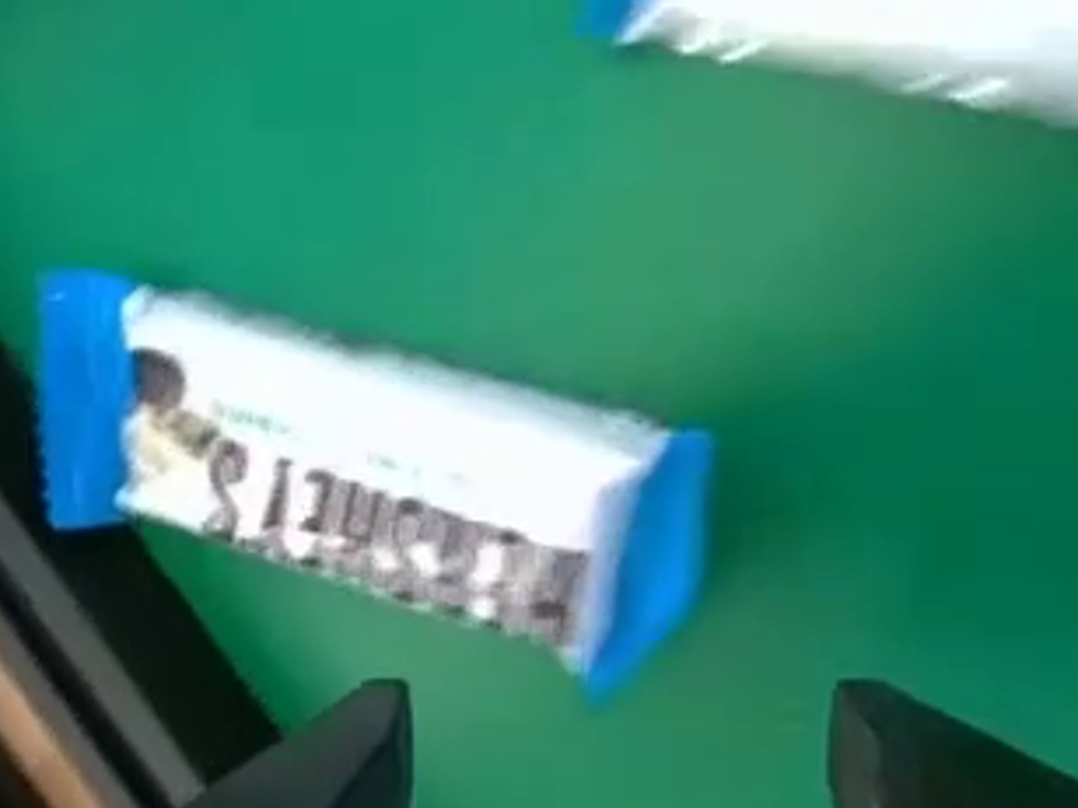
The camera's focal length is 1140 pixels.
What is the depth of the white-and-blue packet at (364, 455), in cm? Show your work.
Real size ≈ 2.8 cm
Opposite edges: (331, 579), (392, 356)
Size in pixels = √((392 − 331)² + (579 − 356)²) = 231 px
Depth = focal length × real size / size in pixels = 1140 × 2.8 / 231 = 13.8 cm
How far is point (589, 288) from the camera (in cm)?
12.5
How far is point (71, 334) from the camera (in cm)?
14.4
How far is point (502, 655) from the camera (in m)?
0.142
